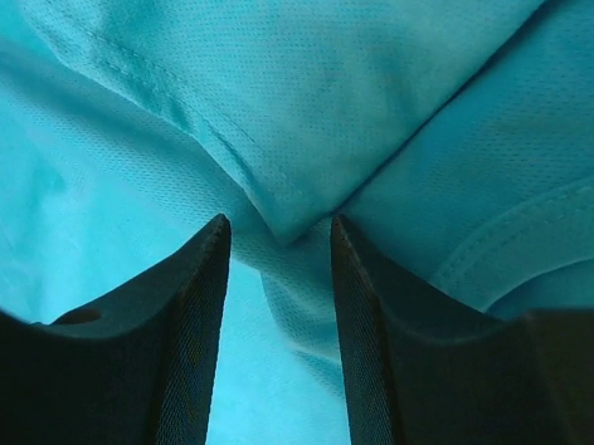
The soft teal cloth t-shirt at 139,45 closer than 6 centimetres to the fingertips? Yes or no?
no
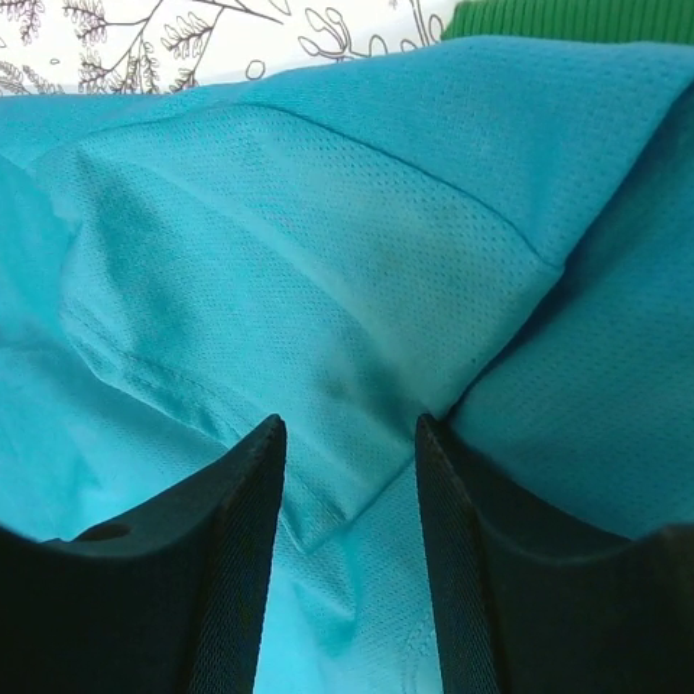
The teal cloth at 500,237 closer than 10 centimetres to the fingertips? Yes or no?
yes
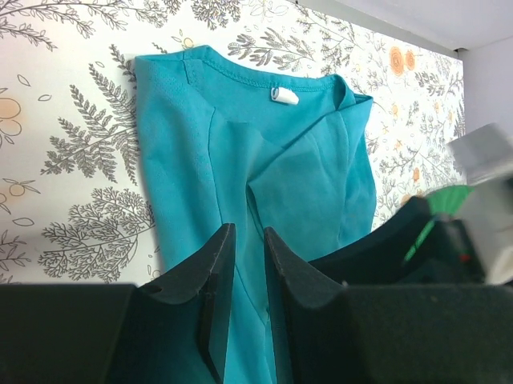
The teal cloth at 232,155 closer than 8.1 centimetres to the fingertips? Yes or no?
no
